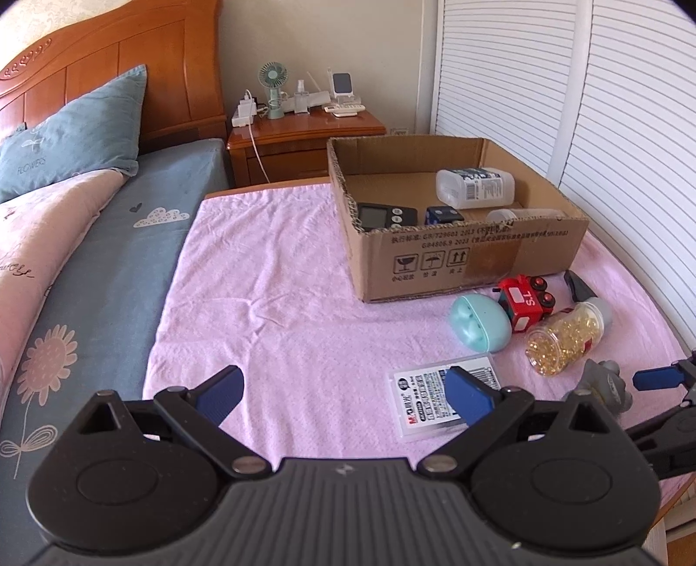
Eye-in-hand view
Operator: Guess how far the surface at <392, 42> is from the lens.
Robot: About 39.2 in.
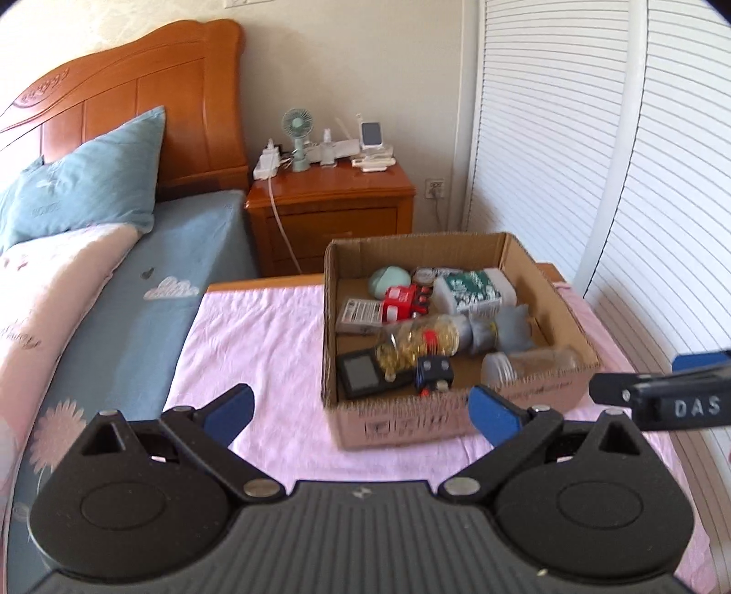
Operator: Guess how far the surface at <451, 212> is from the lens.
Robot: About 54.9 in.
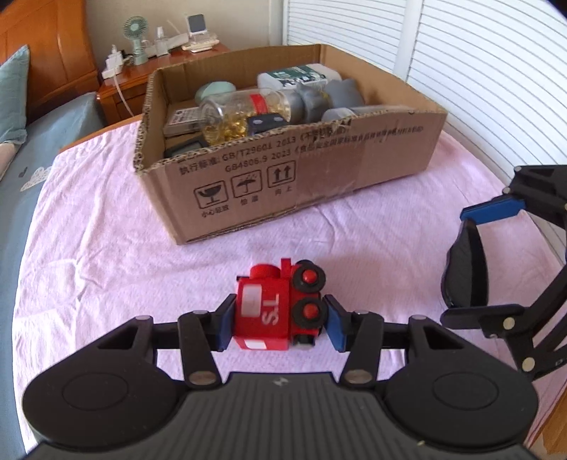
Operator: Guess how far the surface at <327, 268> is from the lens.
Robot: About 7.1 in.
